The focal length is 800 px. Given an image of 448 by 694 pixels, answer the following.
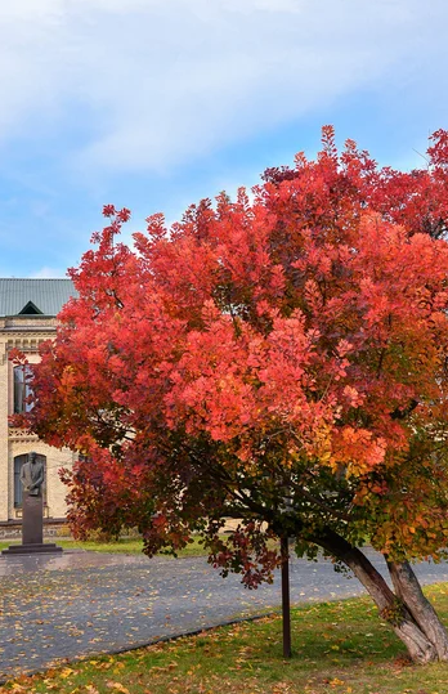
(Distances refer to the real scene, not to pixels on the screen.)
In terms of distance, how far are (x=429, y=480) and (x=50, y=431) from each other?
3.94 metres

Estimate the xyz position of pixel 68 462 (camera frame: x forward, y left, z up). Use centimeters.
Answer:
(3728, 720, -538)

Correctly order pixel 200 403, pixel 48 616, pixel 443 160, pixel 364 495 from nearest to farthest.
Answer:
pixel 200 403
pixel 364 495
pixel 443 160
pixel 48 616

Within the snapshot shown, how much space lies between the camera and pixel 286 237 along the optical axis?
7.80m

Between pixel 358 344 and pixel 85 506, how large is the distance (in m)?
3.43

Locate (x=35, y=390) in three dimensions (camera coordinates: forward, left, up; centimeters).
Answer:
(834, 196, -45)

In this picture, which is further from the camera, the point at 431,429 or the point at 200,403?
the point at 431,429

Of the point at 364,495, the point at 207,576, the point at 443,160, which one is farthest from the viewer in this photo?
the point at 207,576

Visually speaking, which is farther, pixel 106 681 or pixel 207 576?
pixel 207 576

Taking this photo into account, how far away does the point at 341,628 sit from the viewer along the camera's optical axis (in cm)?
1161

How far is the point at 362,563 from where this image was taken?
8.98 meters

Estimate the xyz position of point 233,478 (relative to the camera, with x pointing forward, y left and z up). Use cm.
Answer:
(799, -10, -131)

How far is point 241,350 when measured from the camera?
6.40m

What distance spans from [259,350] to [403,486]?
2.71 meters

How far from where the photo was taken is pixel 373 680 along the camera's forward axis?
8224mm

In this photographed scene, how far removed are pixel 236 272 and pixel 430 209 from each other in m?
3.75

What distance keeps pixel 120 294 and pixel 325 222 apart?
7.76 feet

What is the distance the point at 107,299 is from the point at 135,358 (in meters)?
2.52

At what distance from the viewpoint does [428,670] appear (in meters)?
8.38

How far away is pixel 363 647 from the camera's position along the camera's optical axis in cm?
1029

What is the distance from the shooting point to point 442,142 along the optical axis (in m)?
10.3

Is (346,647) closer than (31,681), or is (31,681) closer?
(31,681)

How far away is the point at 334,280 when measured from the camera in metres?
7.52
